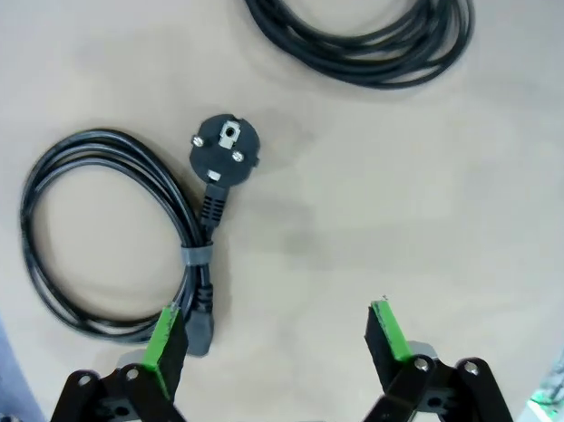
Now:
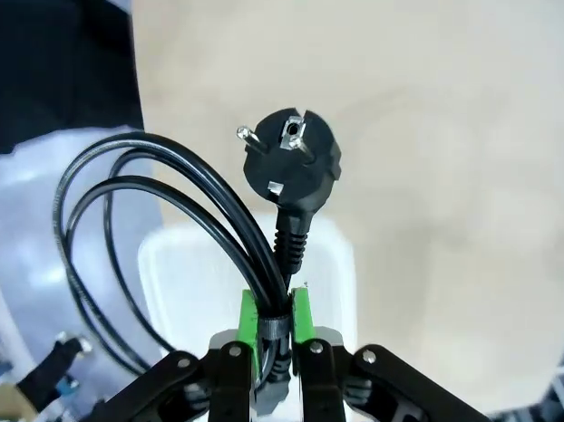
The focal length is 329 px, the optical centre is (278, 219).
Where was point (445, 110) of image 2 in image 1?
[357, 404]
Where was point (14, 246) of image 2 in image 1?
out of view
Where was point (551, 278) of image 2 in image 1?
out of view
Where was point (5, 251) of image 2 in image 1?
out of view
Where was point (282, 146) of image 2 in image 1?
moved
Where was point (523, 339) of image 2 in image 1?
out of view
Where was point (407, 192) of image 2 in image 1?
out of view
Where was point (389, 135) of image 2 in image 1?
[282, 421]
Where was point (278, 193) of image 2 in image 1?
moved
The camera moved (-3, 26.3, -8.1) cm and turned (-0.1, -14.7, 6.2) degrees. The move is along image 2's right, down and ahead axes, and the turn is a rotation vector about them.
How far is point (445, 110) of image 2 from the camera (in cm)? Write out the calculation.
In image 1: (357, 404)
Lens distortion: too large to triangulate
Estimated depth ≈ 30.3 cm
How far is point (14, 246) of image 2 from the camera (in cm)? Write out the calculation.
In image 1: out of view, so can't triangulate
Estimated depth ≈ 180.0 cm
